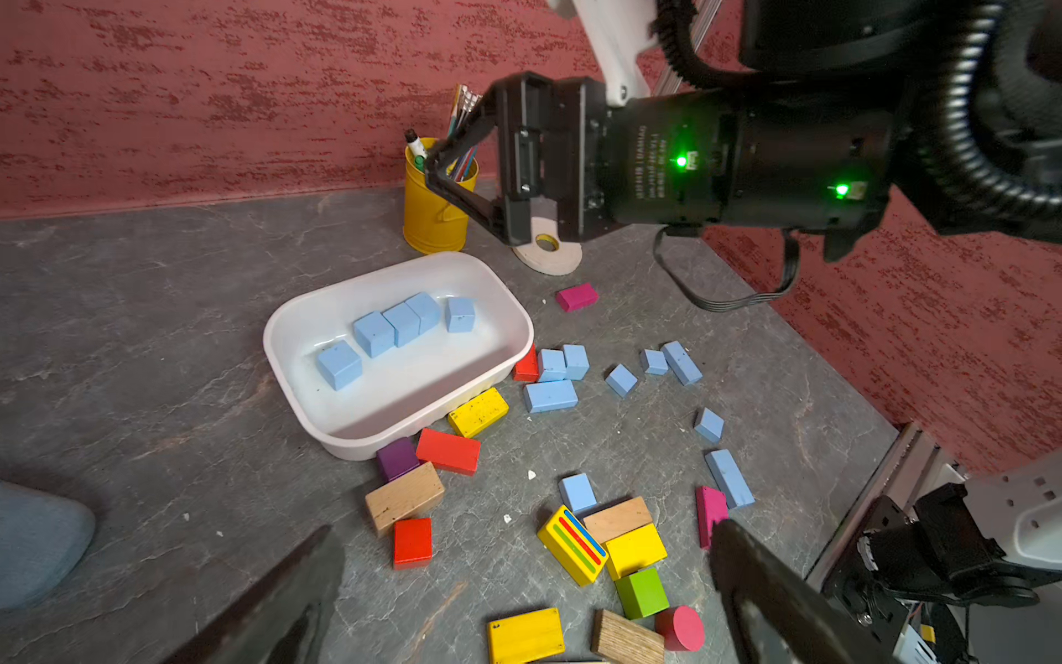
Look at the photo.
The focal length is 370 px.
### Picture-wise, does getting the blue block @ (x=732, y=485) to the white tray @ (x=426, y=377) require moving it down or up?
up

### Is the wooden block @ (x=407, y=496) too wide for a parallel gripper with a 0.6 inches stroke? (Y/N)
Y

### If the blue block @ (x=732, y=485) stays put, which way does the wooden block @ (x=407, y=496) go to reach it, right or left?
right

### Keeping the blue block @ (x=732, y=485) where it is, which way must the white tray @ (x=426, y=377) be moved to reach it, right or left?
right

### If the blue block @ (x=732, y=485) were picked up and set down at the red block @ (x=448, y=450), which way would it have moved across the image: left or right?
left

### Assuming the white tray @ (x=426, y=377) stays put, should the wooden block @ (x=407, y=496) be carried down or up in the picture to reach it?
up

